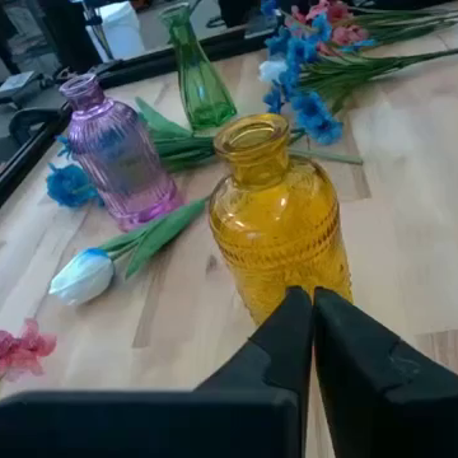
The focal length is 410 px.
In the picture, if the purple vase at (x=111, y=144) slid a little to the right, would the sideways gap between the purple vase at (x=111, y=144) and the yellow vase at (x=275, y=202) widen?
no
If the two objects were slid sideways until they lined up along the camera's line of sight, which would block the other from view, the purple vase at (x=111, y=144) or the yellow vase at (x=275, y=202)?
the yellow vase
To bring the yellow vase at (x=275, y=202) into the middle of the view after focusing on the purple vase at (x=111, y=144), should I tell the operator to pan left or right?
right
